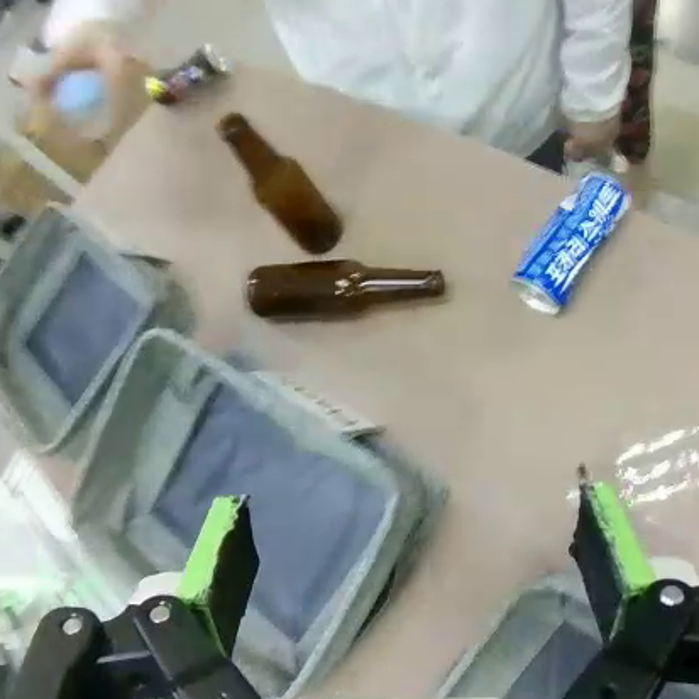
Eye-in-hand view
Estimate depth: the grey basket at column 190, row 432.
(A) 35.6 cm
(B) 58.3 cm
(B)
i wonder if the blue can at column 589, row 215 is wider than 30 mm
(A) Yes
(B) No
(A)
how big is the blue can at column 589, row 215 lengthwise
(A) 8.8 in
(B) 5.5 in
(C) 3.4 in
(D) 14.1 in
(B)
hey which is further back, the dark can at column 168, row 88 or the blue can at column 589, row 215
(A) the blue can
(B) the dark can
(B)
